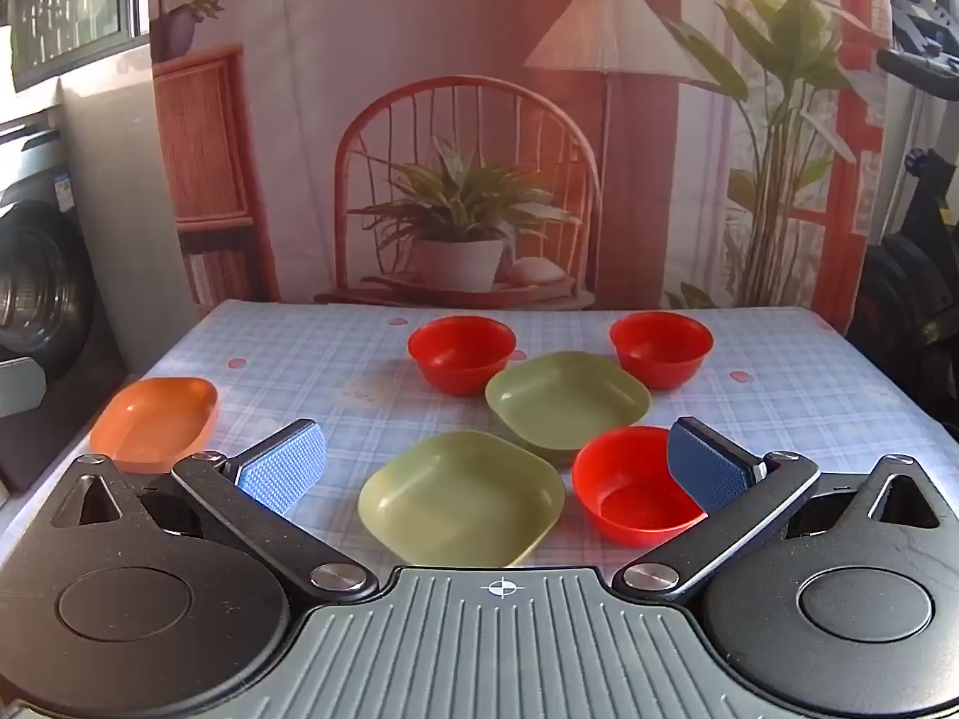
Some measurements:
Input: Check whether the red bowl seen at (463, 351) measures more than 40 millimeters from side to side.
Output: Yes
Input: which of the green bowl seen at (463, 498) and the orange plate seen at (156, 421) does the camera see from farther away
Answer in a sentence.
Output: It would be the orange plate.
